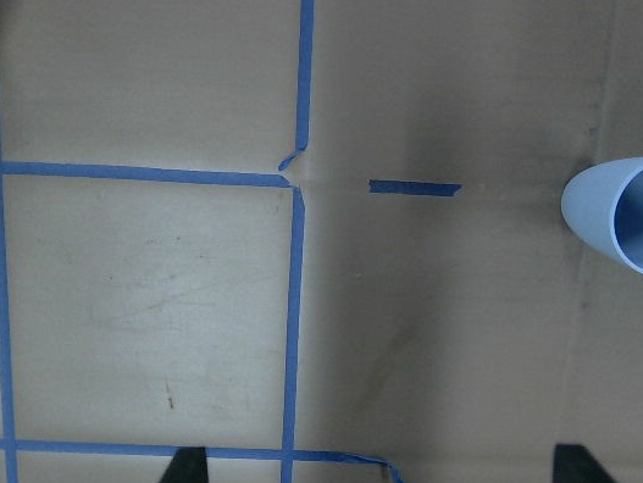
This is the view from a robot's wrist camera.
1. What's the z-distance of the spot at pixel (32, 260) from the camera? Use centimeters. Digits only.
46.7
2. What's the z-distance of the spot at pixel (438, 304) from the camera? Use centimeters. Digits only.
47.0
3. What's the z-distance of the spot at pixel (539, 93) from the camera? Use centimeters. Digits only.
43.9
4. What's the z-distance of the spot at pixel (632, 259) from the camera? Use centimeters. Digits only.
40.2
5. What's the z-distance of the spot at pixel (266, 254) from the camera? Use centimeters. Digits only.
46.4
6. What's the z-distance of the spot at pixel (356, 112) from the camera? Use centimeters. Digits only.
44.4
